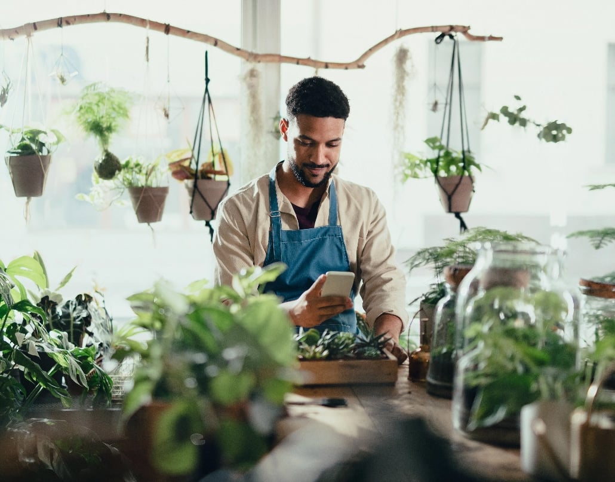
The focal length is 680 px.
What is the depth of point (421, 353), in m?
1.653
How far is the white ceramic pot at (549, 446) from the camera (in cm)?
94.0
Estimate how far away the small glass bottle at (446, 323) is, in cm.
146.0
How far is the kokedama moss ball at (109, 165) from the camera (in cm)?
287.5
